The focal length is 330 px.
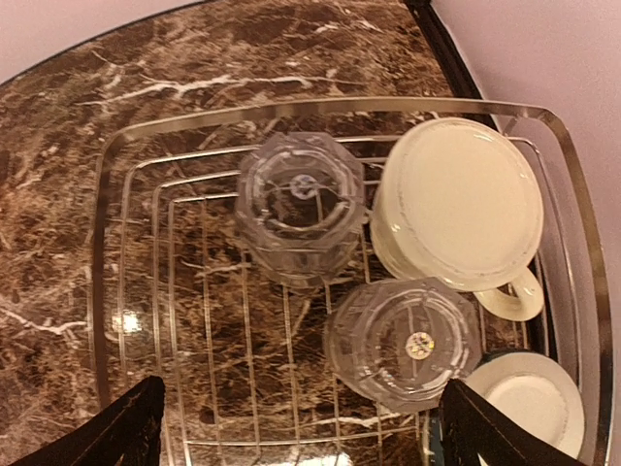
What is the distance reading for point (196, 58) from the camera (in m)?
0.32

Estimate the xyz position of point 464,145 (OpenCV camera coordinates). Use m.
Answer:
(0.091, -0.050, 0.167)

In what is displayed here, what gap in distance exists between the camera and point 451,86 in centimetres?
30.7

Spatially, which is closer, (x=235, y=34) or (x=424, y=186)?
(x=424, y=186)

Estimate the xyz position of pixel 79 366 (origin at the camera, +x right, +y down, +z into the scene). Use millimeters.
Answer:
(-210, 125, 248)

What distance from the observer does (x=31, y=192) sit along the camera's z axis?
291mm

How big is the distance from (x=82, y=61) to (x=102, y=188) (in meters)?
0.31

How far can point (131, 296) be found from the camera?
0.26 meters

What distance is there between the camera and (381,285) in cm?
15.6

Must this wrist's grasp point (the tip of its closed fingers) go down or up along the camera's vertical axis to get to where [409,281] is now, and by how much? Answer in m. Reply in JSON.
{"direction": "up", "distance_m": 0.029}

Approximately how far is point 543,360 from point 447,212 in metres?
0.12

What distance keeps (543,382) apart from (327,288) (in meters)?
0.17

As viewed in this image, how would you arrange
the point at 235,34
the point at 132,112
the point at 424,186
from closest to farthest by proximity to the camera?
the point at 424,186 < the point at 132,112 < the point at 235,34

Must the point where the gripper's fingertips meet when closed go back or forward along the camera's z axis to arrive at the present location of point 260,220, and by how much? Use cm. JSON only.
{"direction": "forward", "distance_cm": 6.8}

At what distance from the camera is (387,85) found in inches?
12.04

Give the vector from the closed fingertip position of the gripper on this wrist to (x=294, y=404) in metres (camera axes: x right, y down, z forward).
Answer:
(-0.006, 0.084, 0.148)

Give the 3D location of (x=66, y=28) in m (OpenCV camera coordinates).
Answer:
(-0.337, -0.294, 0.331)

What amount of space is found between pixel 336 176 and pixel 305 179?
1.6 centimetres

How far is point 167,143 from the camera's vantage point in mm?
297

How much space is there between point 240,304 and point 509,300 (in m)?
0.20

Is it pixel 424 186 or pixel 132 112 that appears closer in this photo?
pixel 424 186

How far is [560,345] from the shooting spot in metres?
0.27

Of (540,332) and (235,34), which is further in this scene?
(235,34)

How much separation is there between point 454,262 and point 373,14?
33.0 centimetres

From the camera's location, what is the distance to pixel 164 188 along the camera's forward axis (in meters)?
0.28

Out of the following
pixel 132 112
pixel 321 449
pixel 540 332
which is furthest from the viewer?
pixel 132 112

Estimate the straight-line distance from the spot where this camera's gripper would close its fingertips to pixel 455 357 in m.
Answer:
0.09
